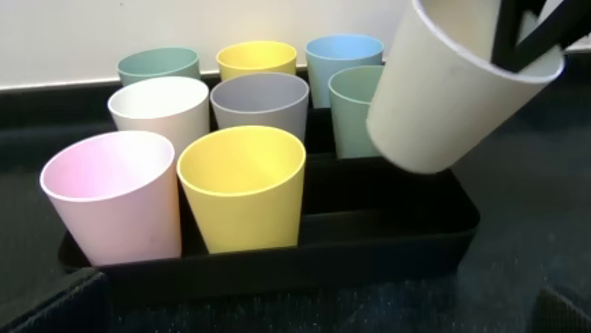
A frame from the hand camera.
Between the white cup at column 453, row 83 and the sage green cup at column 159, row 64, what's the distance? Tell me briefly.
Answer: 327 mm
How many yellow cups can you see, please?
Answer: Two yellow cups.
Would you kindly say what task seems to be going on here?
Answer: The gripper seems to be placing a cup into a black tray of cups or lifting one out of it.
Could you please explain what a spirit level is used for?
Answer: A spirit level is used to check whether a surface is perfectly horizontal or vertical.
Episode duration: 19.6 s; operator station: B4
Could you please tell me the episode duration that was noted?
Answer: 19.6 s
Could you tell me how far apart the mint cup at column 355, row 103 and the black tray at column 279, row 264 really are? Tell me briefly.
Answer: I'd say 131 mm.
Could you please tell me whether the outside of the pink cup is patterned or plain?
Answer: The outside of the pink cup is plain, with no visible pattern.
